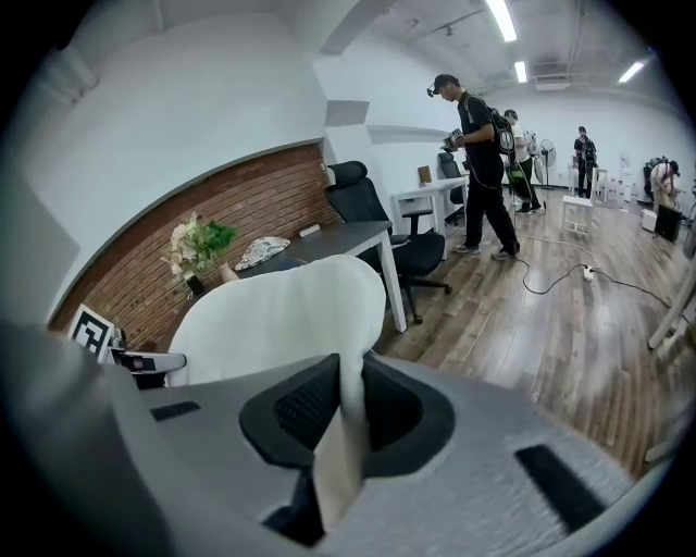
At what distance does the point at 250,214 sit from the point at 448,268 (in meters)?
1.81

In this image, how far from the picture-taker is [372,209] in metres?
1.22

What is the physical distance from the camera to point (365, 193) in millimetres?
1211

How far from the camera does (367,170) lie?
3.818 ft

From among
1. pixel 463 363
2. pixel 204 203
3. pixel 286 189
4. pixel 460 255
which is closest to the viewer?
pixel 463 363

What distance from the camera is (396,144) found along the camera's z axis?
160.5 centimetres

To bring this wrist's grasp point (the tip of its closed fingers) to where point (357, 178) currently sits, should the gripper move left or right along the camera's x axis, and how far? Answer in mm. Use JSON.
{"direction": "right", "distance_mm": 61}

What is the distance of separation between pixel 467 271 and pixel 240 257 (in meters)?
1.95

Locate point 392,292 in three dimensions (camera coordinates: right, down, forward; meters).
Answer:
(0.241, 0.101, 0.923)

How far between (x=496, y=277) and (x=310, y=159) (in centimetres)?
189.2

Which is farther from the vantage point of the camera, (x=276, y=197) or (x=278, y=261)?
(x=276, y=197)

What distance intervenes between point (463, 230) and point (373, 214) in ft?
5.71

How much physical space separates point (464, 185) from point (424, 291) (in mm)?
1445

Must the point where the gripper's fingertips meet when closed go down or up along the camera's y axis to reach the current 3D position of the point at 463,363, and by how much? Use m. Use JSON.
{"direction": "down", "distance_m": 0.447}

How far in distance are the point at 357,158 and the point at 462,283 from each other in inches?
55.09

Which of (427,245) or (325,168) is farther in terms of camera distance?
(325,168)

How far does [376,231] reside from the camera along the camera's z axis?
727mm

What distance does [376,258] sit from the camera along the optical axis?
3.882 feet

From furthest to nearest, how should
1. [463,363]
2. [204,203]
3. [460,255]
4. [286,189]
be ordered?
1. [460,255]
2. [286,189]
3. [204,203]
4. [463,363]

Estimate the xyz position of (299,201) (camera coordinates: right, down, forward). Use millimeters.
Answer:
(-415, -599, 1258)

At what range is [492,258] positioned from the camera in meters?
1.38

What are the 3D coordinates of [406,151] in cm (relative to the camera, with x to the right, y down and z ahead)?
(70.0, -153.2, 171.5)

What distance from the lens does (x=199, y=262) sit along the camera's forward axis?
0.42 meters

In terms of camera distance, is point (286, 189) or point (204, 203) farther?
point (286, 189)

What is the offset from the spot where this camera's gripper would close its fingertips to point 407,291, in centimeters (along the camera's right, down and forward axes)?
(44.3, 7.3, 110.5)

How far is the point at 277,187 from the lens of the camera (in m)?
1.14

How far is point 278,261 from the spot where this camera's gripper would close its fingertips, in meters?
0.78
